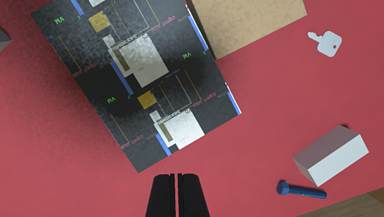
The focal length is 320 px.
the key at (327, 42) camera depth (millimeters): 381
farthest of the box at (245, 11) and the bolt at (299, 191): bolt
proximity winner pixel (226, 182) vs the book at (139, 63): book at (139, 63)
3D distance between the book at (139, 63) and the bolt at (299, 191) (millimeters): 263
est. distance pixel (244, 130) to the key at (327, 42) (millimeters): 137
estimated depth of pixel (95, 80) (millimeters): 305
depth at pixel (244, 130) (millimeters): 391
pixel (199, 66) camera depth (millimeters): 323
